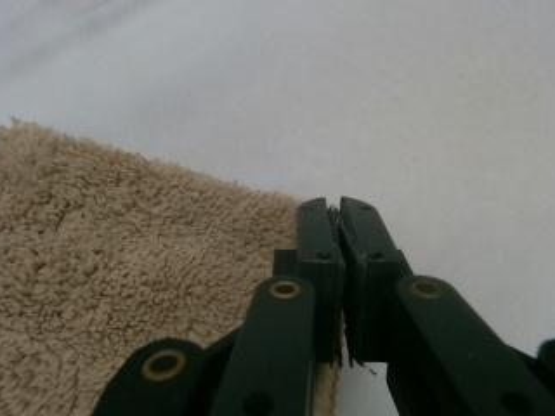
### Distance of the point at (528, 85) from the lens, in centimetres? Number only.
16.4

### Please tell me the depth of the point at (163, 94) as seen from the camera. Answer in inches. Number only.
6.1

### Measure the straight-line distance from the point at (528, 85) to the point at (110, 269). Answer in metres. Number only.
0.184

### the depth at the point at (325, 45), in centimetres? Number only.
17.0

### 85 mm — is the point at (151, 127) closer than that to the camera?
nope

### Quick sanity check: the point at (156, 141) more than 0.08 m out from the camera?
yep

